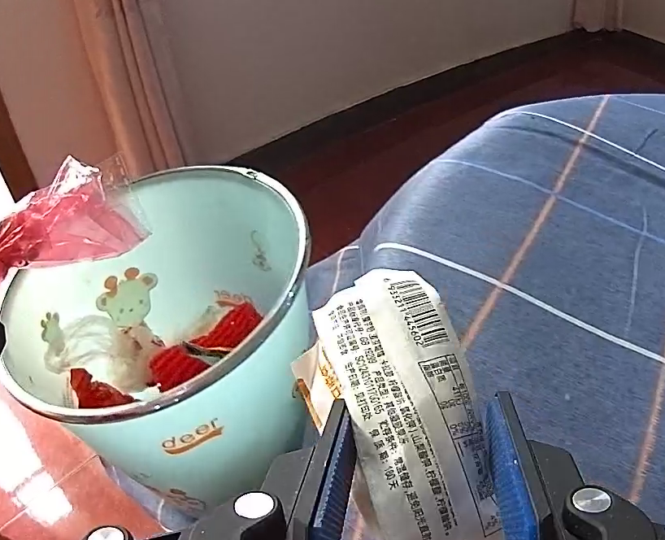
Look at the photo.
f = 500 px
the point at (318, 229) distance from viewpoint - 130 cm
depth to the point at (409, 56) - 160 cm
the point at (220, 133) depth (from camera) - 131 cm
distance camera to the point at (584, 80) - 193 cm
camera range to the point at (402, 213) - 29 cm
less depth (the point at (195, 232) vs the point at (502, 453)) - the point at (502, 453)
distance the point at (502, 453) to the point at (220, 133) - 133 cm
